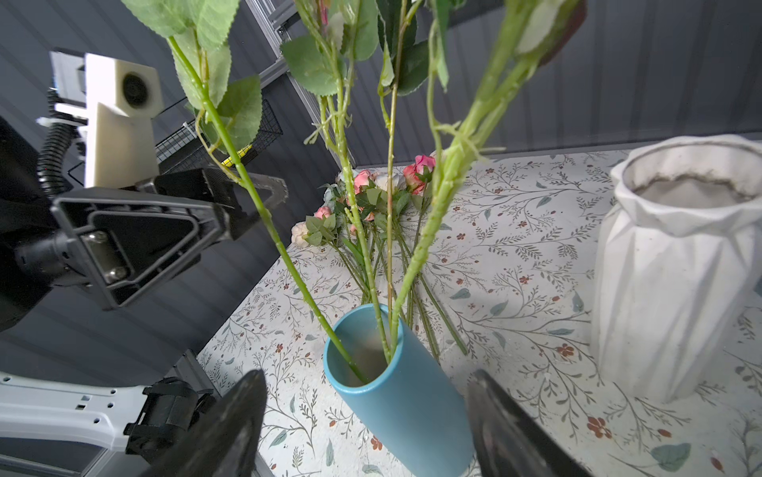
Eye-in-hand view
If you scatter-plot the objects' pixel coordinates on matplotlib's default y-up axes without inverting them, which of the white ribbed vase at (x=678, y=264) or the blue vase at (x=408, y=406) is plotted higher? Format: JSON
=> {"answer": "the blue vase"}
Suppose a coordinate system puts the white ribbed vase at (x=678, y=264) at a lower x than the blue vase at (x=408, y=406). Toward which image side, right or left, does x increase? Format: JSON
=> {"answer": "left"}
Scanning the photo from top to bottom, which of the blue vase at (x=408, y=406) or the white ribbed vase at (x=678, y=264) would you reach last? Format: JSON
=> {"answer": "the blue vase"}
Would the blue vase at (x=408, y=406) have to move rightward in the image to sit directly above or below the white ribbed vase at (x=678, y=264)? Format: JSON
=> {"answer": "yes"}
